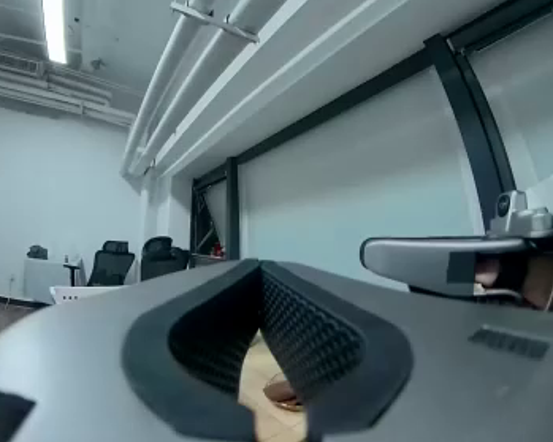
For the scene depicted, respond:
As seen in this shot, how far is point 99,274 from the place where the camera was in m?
2.475

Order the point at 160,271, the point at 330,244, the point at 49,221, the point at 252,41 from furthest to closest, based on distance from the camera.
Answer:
the point at 49,221
the point at 160,271
the point at 330,244
the point at 252,41

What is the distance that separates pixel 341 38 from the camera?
0.749 meters

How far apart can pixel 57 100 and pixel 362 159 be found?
3.659 meters

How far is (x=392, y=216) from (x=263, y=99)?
88.4 cm

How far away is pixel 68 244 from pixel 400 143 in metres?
3.728

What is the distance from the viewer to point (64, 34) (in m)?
1.236

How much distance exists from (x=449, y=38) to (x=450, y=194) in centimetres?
62.0

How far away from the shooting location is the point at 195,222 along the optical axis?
265.3cm

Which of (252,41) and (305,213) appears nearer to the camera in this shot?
(252,41)

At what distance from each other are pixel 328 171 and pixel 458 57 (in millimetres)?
858

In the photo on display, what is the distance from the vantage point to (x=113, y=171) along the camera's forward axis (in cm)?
299.6

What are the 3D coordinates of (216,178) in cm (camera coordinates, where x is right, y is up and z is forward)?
(-58.5, 40.1, 225.1)

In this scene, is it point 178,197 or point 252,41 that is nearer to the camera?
point 252,41

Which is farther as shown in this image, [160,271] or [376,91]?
[160,271]

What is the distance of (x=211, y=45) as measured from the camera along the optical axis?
3.040 ft

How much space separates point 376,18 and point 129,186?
3.590 m

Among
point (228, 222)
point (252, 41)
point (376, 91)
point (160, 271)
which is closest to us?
point (252, 41)

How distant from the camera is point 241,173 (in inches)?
78.08

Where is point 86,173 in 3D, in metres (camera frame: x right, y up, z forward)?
(-2.661, 0.515, 2.750)

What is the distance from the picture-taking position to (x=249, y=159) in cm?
187.5

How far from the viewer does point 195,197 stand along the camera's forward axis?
105.67 inches

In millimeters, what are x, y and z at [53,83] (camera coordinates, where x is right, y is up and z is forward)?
(-2975, 1601, 2020)
